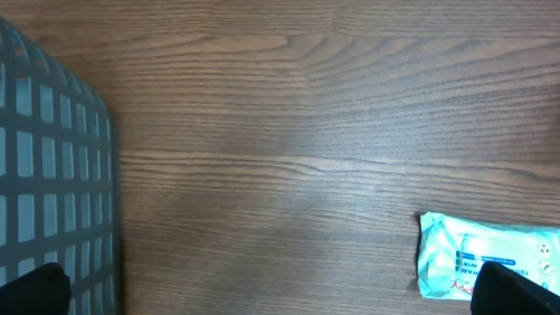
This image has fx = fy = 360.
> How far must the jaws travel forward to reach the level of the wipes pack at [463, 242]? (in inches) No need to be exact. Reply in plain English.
In the pointing direction, the distance still to close between the jaws and the wipes pack at [463, 242] is 7 in.
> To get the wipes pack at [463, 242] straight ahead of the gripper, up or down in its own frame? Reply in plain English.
In the tool frame, pointing straight at the wipes pack at [463, 242] requires the gripper to move down.
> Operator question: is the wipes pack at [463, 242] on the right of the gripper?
Yes
